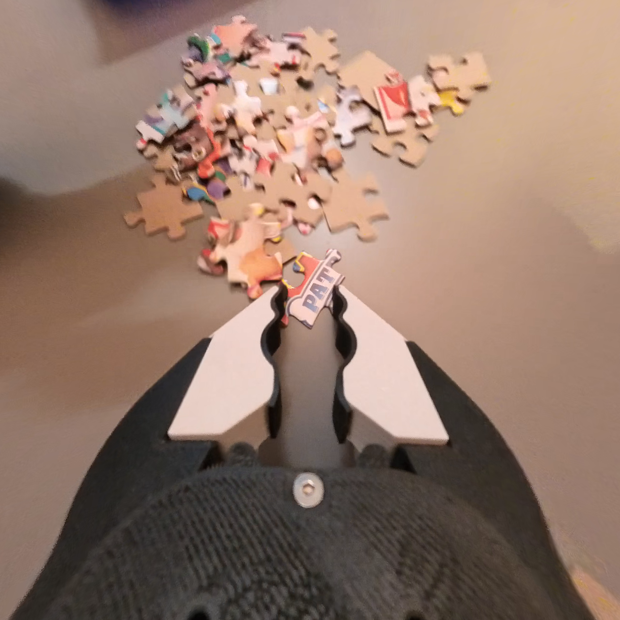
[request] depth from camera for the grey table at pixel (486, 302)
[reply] Approx. 15.1 centimetres.
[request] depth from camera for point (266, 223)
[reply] Approx. 16.7 centimetres.
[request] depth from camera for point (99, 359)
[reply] Approx. 15.3 centimetres.
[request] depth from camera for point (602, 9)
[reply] Approx. 20.2 centimetres.
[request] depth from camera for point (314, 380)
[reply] Approx. 14.5 centimetres.
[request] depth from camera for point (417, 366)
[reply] Approx. 8.3 centimetres.
